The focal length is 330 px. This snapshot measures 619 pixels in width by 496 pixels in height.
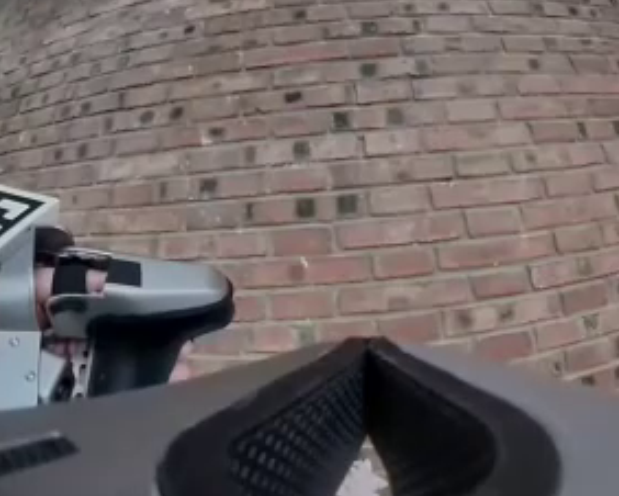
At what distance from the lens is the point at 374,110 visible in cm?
62.3

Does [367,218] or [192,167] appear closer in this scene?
[367,218]

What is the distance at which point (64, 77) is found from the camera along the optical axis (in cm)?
77.4

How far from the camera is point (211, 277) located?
21.4 cm

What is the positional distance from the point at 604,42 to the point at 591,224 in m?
0.517

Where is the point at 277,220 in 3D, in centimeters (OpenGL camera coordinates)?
(-6.1, 5.1, -63.7)

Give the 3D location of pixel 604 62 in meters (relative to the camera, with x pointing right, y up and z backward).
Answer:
(0.729, 0.436, -0.534)

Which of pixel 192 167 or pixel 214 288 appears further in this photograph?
pixel 192 167

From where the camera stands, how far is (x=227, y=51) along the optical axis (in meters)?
0.692

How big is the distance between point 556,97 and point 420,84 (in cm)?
32.3

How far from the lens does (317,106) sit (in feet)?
2.114

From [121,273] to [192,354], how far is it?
50.0cm

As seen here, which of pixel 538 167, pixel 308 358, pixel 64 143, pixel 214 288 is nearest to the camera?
pixel 308 358

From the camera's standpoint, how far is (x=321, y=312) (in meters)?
0.609

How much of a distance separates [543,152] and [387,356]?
0.683m

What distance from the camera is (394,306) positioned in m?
0.589

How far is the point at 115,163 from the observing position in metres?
0.710

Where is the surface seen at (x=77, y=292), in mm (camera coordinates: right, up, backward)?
(-134, -30, -181)

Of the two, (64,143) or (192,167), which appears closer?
(192,167)

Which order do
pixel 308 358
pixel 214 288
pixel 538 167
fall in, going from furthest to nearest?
pixel 538 167
pixel 214 288
pixel 308 358

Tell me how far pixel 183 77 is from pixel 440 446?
0.838 m

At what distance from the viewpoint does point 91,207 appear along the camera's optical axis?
0.710 metres

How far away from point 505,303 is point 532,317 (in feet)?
0.197
